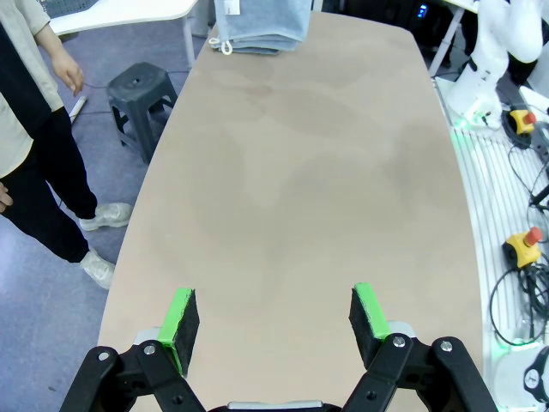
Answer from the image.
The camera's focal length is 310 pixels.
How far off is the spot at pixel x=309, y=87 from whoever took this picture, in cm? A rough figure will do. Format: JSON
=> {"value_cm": 63}
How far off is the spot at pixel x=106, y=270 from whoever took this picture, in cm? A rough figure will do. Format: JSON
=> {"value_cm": 125}
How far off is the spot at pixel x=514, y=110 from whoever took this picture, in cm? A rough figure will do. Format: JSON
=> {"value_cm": 82}
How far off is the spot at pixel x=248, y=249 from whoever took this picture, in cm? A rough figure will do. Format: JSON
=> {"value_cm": 46}
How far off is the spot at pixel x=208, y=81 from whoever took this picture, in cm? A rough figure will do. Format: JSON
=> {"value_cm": 63}
